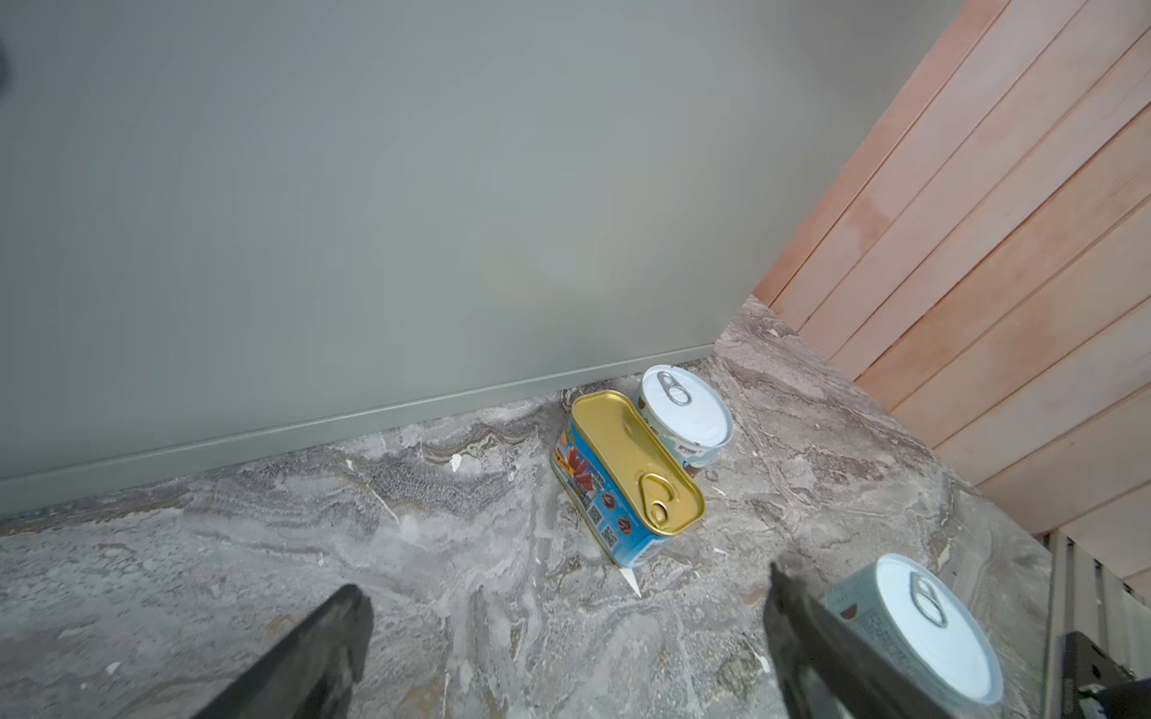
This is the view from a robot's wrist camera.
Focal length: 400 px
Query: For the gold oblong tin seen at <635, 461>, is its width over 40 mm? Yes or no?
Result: yes
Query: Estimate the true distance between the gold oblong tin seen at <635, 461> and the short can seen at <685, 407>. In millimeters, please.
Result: about 66 mm
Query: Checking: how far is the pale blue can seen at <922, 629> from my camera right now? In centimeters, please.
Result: about 23.3 cm
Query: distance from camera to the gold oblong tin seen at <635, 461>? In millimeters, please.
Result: about 260 mm
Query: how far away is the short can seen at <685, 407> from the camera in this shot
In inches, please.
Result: about 11.7 in
